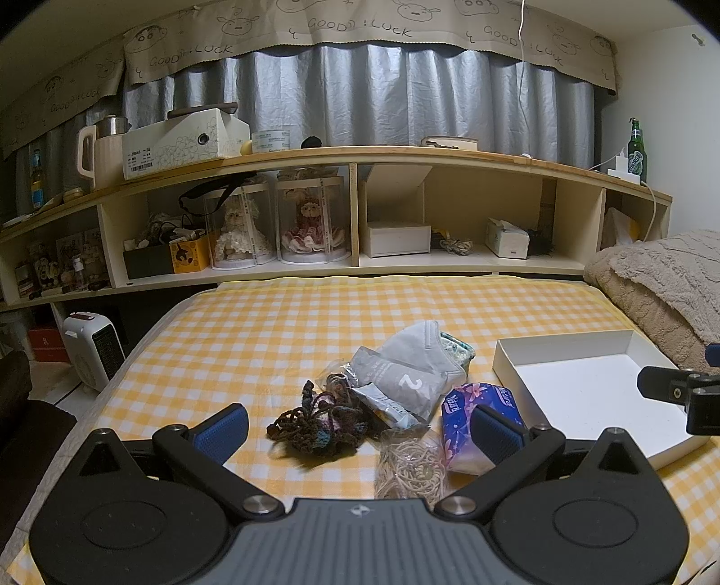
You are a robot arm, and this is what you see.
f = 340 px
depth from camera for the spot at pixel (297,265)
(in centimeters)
81.4

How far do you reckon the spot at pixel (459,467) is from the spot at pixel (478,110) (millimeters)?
1048

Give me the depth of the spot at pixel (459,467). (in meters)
0.300

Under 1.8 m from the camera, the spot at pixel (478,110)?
Yes

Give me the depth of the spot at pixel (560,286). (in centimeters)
72.8

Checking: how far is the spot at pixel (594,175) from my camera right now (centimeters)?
66.1

